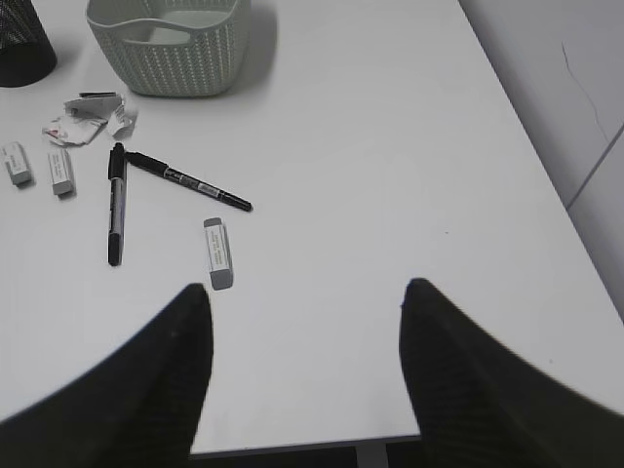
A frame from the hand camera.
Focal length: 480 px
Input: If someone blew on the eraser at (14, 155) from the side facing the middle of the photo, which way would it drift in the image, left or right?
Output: left
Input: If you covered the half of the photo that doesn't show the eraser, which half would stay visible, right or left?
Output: left
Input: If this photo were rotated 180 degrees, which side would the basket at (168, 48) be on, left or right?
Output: right
